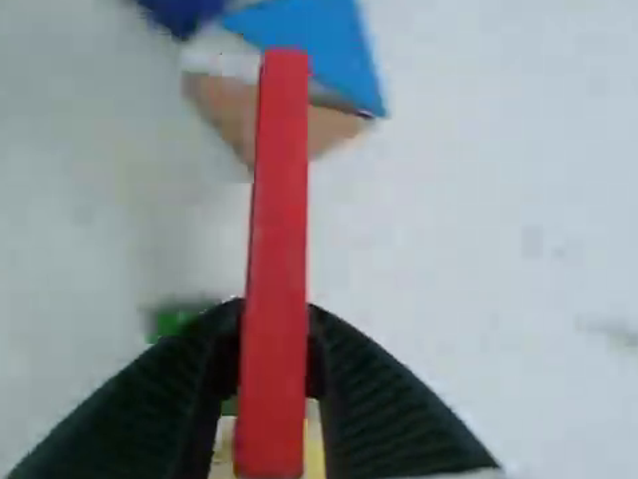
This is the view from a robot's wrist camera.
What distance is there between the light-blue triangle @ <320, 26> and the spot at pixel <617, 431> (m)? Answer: I'd say 0.16 m.
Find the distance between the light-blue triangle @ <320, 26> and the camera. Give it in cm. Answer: I'd say 14 cm.
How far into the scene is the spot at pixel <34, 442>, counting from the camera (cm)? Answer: Around 21 cm.
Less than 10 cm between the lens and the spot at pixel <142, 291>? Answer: No
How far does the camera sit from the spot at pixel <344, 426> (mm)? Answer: About 93 mm from the camera.
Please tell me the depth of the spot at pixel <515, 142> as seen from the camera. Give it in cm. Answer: I'd say 16 cm.
